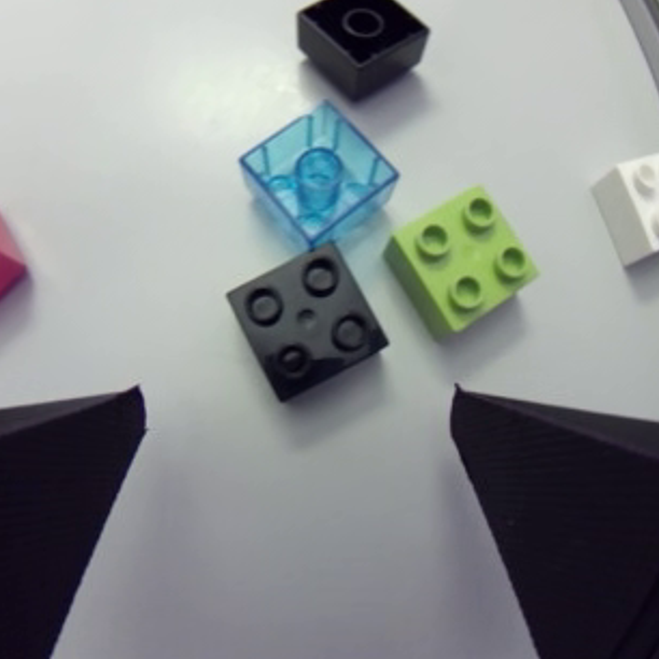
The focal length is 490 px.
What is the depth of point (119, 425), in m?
0.092
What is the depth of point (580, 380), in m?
0.135
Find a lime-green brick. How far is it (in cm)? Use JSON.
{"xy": [457, 259], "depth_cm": 12.6}
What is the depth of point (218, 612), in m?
0.120
